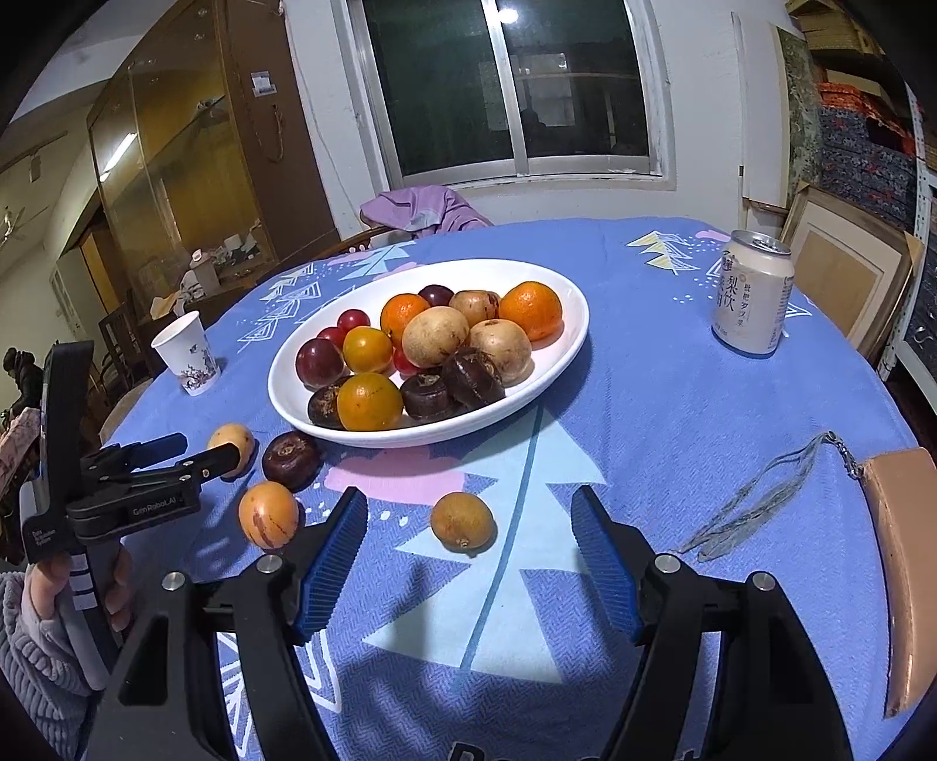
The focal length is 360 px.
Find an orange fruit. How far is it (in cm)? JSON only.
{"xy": [532, 305], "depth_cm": 24.1}
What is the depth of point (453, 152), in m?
1.225
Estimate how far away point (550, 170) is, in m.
1.170
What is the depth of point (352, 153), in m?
1.140
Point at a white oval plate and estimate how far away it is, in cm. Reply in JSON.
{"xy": [499, 276], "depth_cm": 33.9}
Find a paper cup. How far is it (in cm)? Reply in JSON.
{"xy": [180, 342], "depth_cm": 29.8}
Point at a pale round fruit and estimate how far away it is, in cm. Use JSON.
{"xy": [460, 518], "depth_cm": 15.3}
